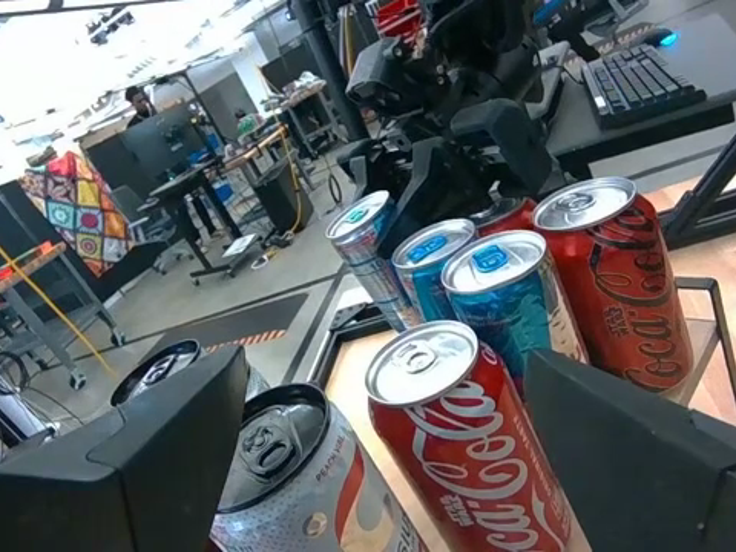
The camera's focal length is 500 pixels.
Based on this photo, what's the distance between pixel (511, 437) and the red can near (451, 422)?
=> They're about 0.03 meters apart.
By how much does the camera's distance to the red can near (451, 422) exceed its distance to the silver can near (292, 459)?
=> Around 0.04 meters, I think.
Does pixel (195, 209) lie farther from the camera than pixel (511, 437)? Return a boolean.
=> True
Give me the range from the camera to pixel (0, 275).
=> 3.31 meters or so.
